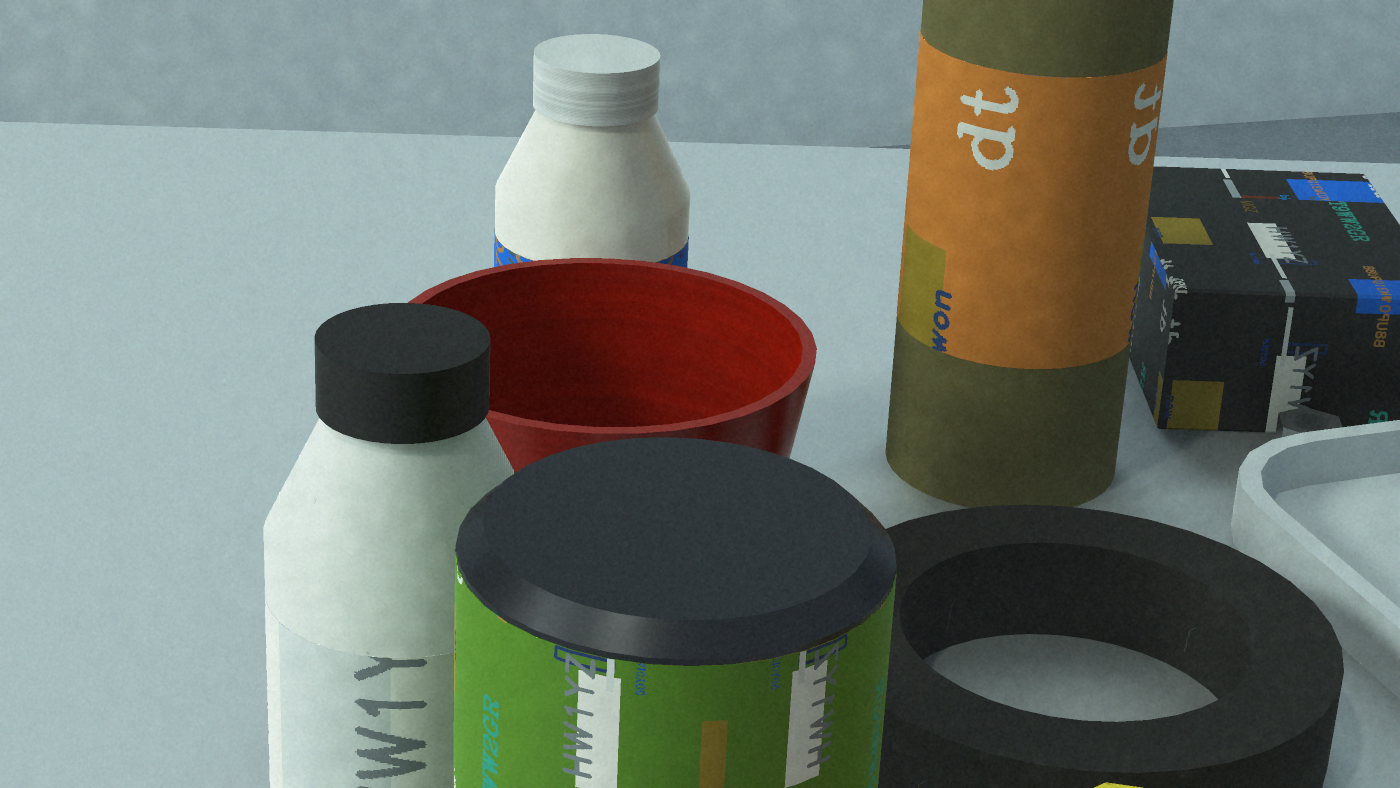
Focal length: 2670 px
Quick one: the bottle near [376, 550] nearer the lens than the box near [1267, 299]? Format: JSON -> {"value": true}
What's the camera depth reading for the spot at [659, 617] (mm)? A rough figure will do. Format: JSON -> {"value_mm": 372}
Range to the spot at [651, 478] (mm)? A rough figure will do. Format: JSON -> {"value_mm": 411}
Tell me which of the spot at [550, 565] and the spot at [435, 694] is more distant from the lens. Format: JSON -> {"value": "spot at [435, 694]"}
Tell me which of the spot at [999, 673] and the spot at [682, 733] is more distant from the lens. Format: JSON -> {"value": "spot at [999, 673]"}
Checking: how far is the spot at [81, 235] from my camera right now (mm)? A rough figure will do. Format: JSON -> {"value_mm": 810}
I need the actual distance from the box near [1267, 299] to the bottle near [376, 550], not the on-screen one. Use mm. A rough figure will do. Format: JSON -> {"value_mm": 330}
